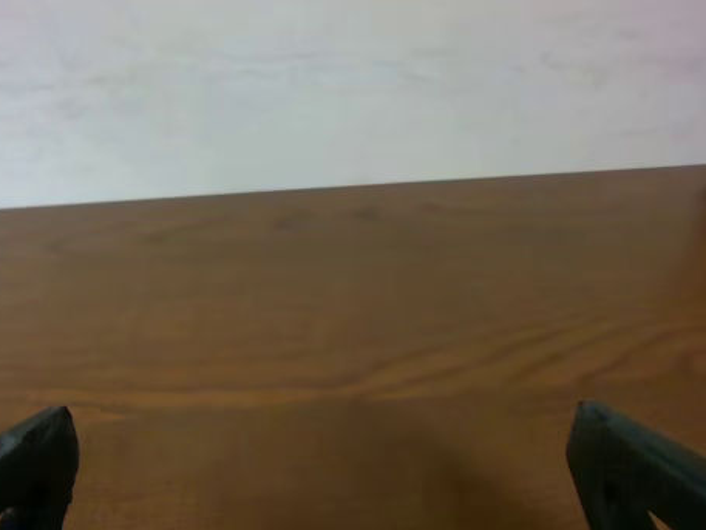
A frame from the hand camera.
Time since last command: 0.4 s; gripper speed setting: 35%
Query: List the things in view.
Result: A brown wood-grain surface, a pale wall-like background and two black gripper fingers are in view.
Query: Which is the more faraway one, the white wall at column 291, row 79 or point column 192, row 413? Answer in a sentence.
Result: I think the white wall at column 291, row 79.
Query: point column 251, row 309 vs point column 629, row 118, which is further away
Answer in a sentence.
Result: It would be point column 629, row 118.
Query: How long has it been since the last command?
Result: 0.4 s
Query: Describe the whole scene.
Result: A brown wood-grain surface fills most of the view, with a pale, faintly mottled area behind it. The dark tips of a gripper show at the lower left and lower right, and there is no clear object between them.
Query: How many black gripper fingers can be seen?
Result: Two black gripper fingers can be seen.
